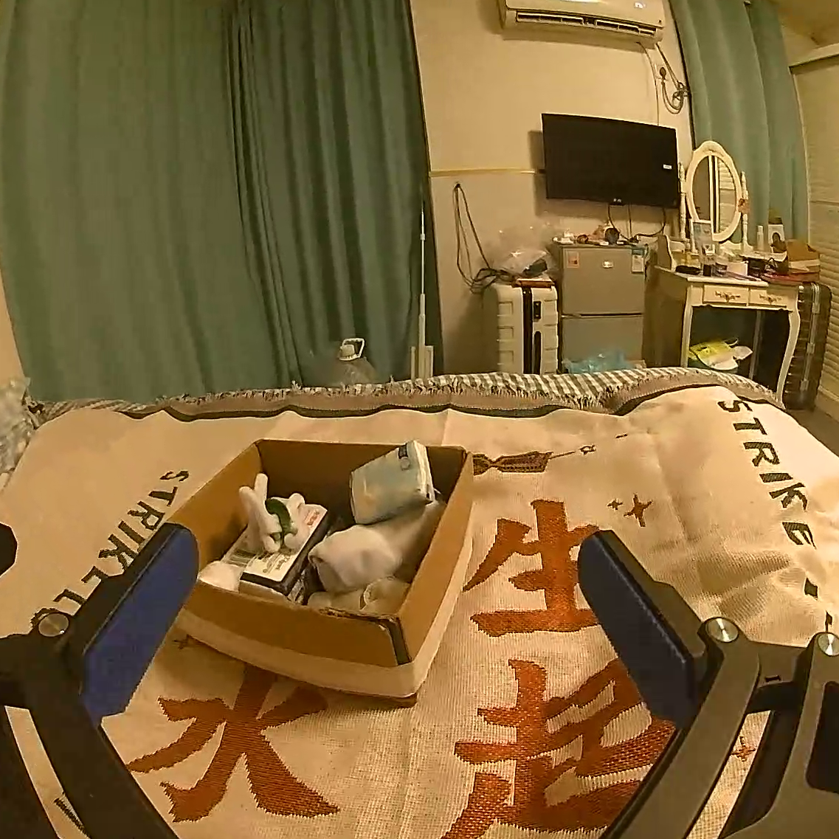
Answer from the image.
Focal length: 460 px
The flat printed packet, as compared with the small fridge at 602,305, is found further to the left in the image.
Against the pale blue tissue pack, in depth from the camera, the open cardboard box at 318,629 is closer.
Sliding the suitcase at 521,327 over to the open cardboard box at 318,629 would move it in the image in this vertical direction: down.
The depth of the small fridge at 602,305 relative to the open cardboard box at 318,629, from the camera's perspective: farther.
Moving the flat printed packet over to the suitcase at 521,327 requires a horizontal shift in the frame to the right.
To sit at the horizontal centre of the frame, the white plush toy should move right.
